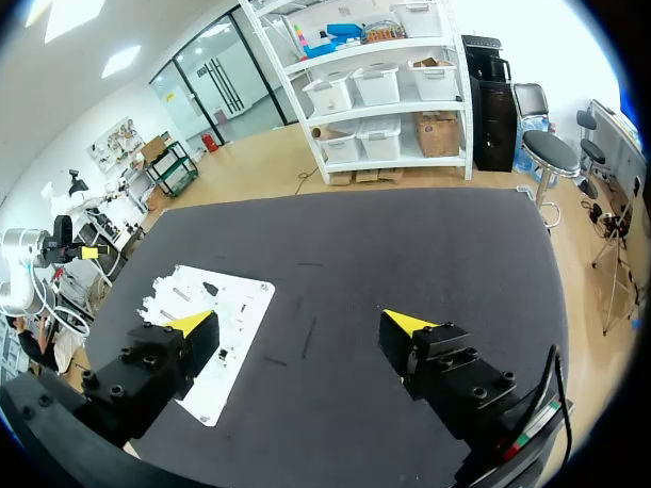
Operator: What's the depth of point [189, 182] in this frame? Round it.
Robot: Roughly 2.71 metres.
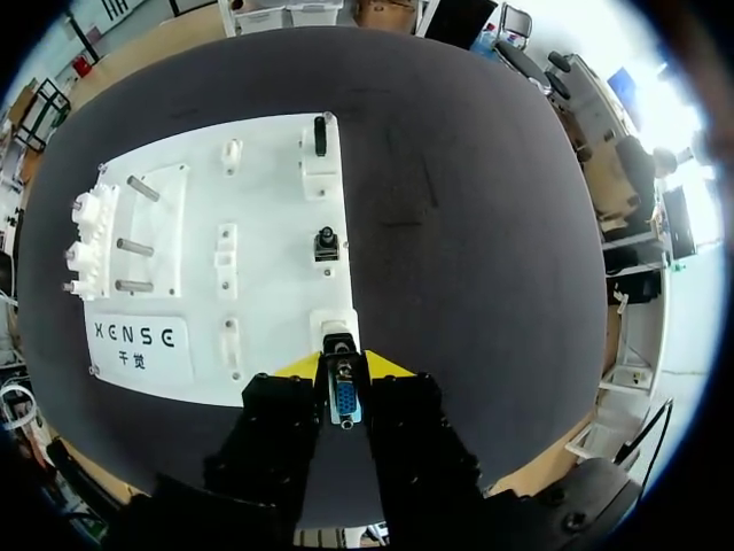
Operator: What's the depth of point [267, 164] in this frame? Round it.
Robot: Roughly 0.18 metres.
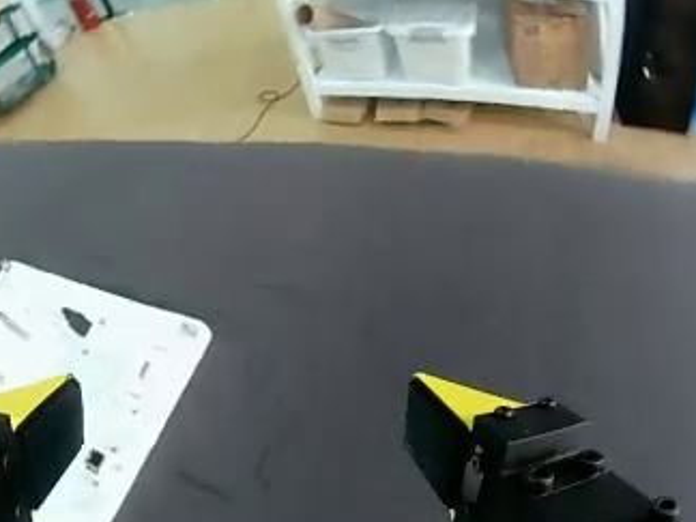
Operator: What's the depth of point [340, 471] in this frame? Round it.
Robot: Roughly 0.27 metres.
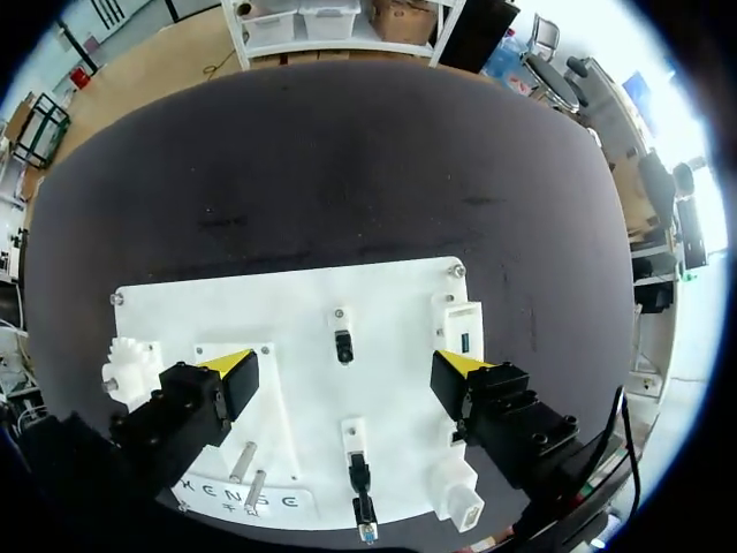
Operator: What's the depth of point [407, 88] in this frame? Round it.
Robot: Roughly 0.19 metres.
